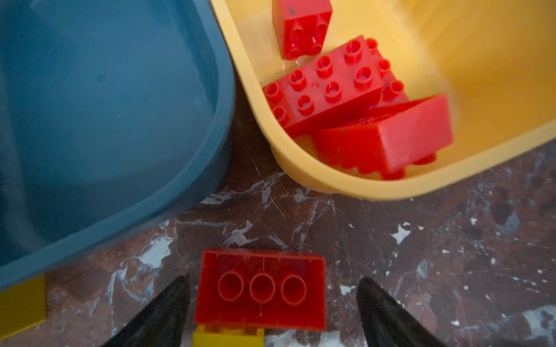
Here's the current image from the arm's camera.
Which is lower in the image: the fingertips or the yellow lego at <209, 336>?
the yellow lego at <209, 336>
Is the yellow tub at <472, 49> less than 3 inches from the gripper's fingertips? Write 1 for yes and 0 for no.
0
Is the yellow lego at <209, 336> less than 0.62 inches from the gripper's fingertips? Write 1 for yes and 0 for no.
0
